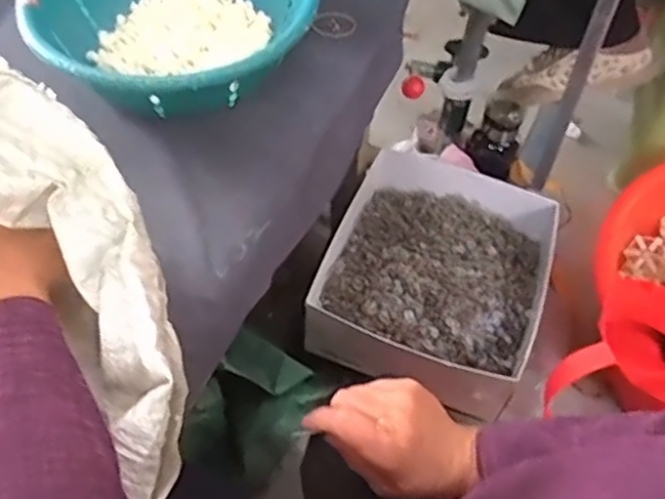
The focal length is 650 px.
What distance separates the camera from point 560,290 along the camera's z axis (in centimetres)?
117.0

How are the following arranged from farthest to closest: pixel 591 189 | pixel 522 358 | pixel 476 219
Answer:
pixel 591 189 > pixel 476 219 > pixel 522 358

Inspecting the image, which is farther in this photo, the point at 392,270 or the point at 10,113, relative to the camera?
the point at 392,270

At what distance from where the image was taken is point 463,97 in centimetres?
107.9

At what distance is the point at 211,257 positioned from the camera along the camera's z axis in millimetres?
513

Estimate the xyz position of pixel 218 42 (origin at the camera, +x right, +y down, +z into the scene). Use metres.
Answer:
(-0.117, -0.212, 0.656)

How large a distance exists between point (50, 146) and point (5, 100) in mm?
34

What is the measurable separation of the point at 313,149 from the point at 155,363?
0.308 metres

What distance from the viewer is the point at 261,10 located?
682mm

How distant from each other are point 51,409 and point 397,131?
1.170 metres

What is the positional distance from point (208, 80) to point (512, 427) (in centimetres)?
35.2

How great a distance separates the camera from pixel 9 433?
300 millimetres

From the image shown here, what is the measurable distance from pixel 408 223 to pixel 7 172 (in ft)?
2.266

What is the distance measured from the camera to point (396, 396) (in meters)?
0.470

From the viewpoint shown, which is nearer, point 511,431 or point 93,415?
point 93,415

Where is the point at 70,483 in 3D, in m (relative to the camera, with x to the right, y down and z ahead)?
(-0.114, 0.102, 0.289)

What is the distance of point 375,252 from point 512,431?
0.482 meters

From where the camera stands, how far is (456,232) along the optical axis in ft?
3.179

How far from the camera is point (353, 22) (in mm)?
704

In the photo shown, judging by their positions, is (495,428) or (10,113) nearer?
(10,113)

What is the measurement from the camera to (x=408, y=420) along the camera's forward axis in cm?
45.6

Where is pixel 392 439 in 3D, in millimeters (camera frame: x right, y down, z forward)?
(40, 127, 444)

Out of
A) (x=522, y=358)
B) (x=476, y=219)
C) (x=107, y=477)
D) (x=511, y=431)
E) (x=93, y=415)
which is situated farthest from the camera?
(x=476, y=219)
